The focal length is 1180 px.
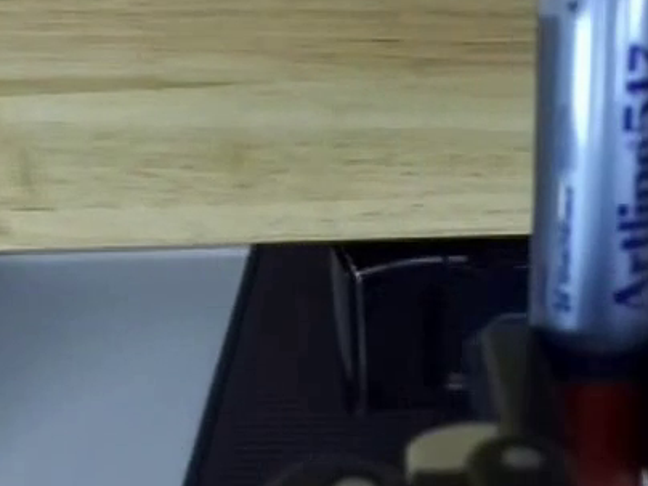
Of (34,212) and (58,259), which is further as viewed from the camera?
(58,259)

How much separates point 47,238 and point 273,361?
662mm

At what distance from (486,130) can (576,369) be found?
0.260 metres

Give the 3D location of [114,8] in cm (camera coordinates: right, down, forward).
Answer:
(-7.0, -7.8, 40.1)

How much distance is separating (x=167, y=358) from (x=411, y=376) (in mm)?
371

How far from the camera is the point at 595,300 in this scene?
15.8 centimetres

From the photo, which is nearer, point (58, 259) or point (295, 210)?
point (295, 210)

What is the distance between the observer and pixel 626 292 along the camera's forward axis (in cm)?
15.8

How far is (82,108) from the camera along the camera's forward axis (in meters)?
0.430

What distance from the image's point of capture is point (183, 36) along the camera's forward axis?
0.405m

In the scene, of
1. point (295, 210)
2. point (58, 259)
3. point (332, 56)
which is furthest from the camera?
point (58, 259)

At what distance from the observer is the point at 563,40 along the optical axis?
0.150 m

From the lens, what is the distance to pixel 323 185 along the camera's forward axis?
17.23 inches

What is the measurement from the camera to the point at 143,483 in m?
1.108

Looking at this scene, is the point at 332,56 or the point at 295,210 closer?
the point at 332,56

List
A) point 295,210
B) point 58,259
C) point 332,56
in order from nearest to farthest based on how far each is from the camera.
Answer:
point 332,56
point 295,210
point 58,259

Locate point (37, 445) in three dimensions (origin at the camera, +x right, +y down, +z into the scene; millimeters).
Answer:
(-276, 196, 1151)

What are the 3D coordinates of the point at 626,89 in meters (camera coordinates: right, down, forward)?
(0.039, -0.020, 0.149)

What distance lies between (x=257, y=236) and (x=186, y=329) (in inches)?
31.10

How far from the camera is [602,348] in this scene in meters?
0.160

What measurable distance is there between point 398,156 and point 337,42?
0.050m

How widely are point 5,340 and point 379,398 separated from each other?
483 millimetres

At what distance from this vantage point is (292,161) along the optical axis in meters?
0.433
